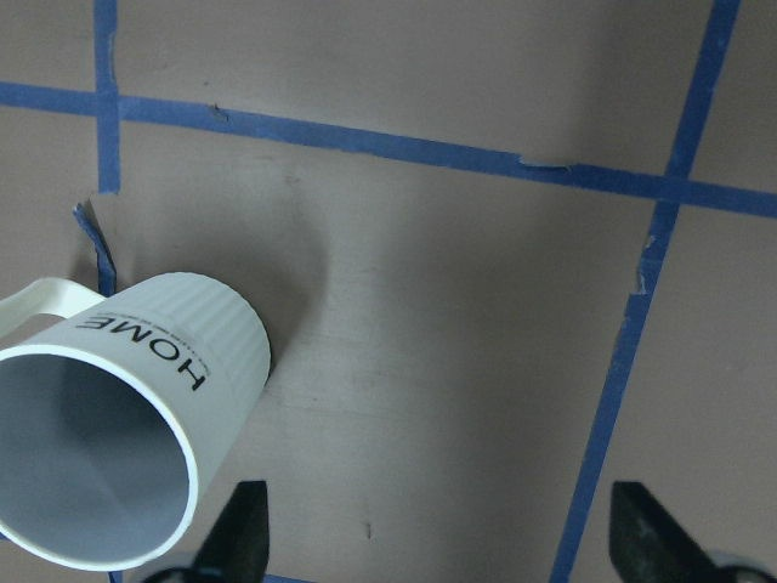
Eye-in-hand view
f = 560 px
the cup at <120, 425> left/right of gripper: Left
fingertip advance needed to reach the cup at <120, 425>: 0.091 m
